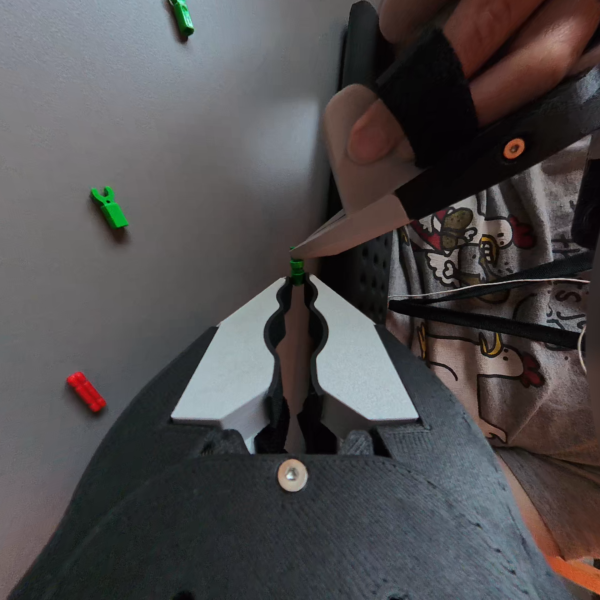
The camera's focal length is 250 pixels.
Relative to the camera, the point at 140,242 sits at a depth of 10.1 cm.
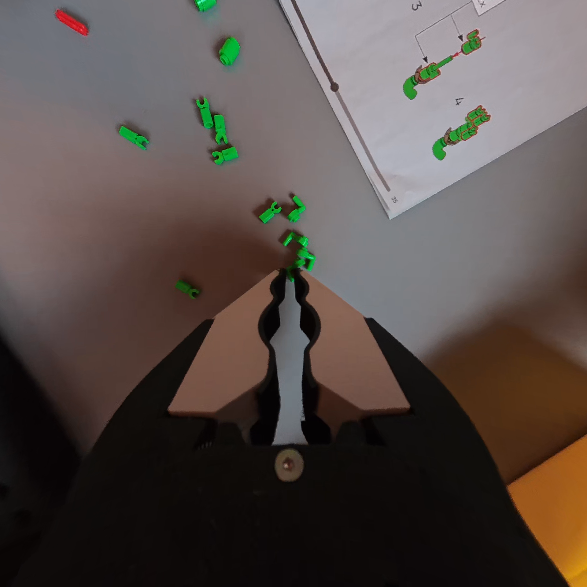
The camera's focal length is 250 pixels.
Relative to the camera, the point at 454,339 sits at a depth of 16.3 cm.
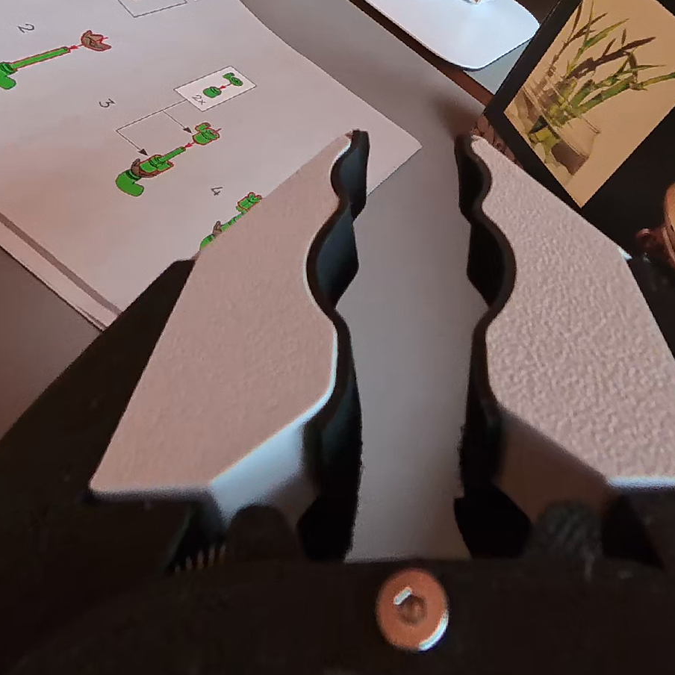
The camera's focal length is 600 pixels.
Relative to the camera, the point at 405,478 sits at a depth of 19.9 cm.
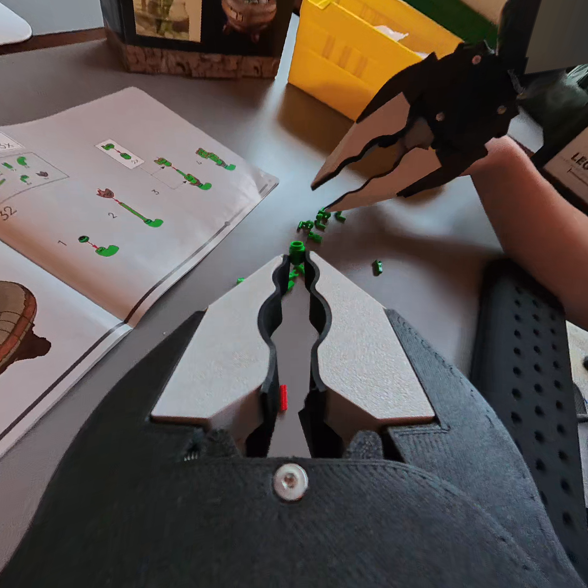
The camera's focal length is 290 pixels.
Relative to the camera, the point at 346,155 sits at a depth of 24.1 cm.
